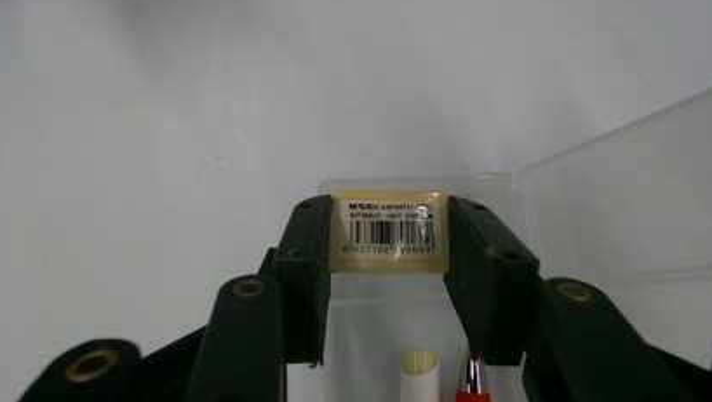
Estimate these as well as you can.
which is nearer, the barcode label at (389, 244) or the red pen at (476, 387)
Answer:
The barcode label is closer.
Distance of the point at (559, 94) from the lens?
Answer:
The camera is 0.175 m from the point at (559, 94).
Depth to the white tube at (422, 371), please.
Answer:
Roughly 0.126 m from the viewpoint.
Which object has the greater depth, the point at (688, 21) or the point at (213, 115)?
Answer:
The point at (688, 21) is the more distant one.
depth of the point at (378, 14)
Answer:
Close to 0.183 m.
